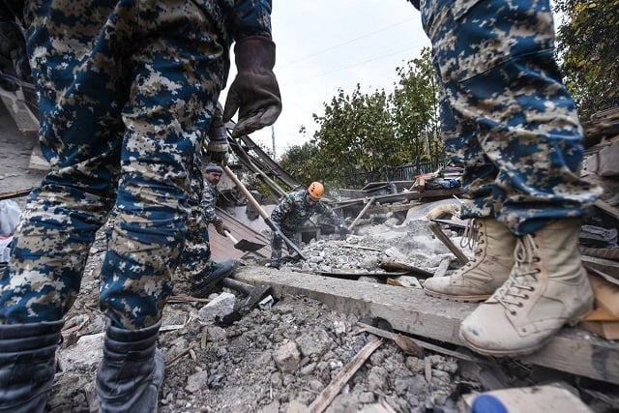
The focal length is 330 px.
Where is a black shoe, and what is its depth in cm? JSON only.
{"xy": [212, 278], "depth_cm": 152.9}
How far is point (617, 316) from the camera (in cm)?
73.8
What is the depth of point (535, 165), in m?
0.771
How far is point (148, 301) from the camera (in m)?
0.779
